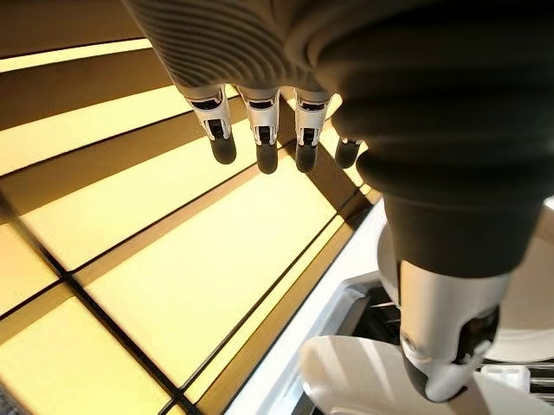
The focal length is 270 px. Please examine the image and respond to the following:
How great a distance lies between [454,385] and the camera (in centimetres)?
8.9

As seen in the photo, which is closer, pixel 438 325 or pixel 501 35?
pixel 501 35

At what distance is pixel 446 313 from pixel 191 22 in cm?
9.9

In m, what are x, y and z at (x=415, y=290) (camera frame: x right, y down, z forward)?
(0.036, 0.019, 0.075)

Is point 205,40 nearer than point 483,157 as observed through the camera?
No

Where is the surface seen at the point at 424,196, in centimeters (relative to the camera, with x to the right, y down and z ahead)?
(3.0, -0.6, 5.8)

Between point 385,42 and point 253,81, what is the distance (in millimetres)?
51

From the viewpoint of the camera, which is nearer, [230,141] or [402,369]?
[230,141]

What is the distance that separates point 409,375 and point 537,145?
0.278 feet

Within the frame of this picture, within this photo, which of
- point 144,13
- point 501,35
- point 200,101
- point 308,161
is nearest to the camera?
point 501,35

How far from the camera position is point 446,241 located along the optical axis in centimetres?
6.2

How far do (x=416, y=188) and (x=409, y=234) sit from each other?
0.015 meters

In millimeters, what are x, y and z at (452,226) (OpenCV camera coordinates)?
(37, 1, 60)

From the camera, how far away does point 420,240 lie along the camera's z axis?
0.217 ft

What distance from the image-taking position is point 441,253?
2.52 inches

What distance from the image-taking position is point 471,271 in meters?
0.063

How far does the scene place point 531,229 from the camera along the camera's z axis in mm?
57

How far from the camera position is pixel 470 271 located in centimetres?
6.3

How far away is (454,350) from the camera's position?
79 millimetres

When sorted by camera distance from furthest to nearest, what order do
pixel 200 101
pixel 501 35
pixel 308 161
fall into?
1. pixel 308 161
2. pixel 200 101
3. pixel 501 35

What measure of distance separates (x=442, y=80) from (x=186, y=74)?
75 millimetres

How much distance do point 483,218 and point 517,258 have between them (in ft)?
0.049

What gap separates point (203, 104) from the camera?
0.379 ft
